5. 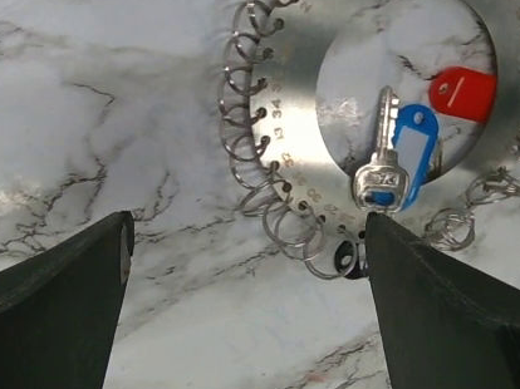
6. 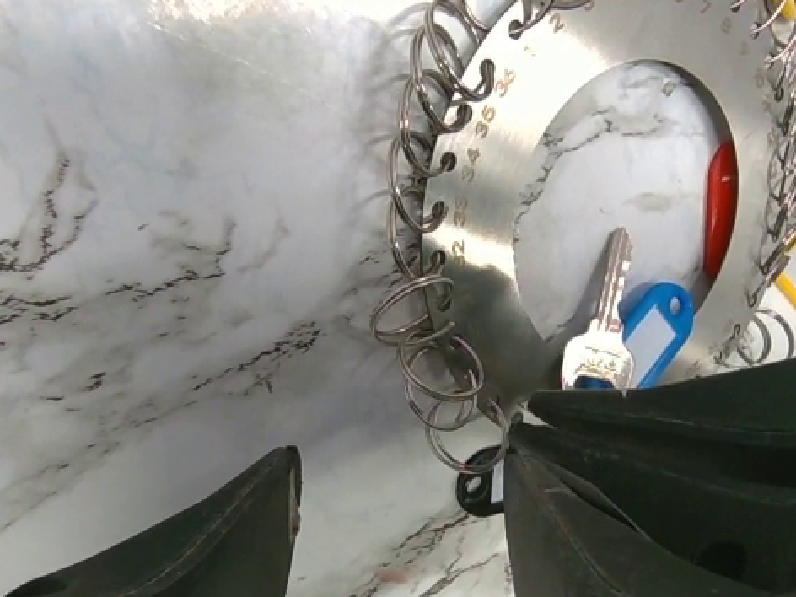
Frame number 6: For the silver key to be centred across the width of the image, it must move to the left.
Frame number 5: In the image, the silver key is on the right.
